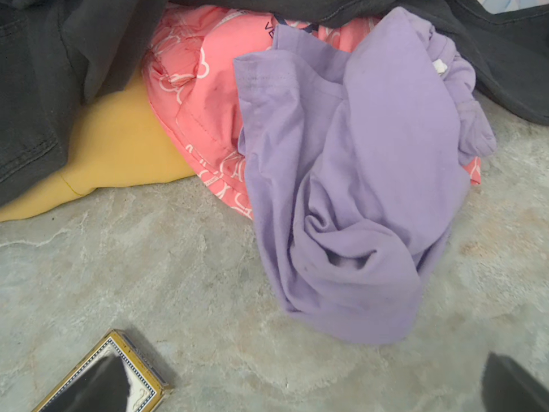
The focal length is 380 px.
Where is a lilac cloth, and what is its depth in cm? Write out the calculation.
Pixel: (366, 129)
Endpoints: (249, 196), (462, 165)
Span in pixels = √((462 − 249)² + (196 − 165)²) = 215 px
Physical span ≈ 17.1 cm
Distance from the camera = focal length × physical span ÷ span in pixels = 380 × 17.1 ÷ 215 = 30.2 cm
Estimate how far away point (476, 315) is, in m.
0.31
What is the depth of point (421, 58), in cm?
29.4
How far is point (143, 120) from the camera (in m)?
0.33
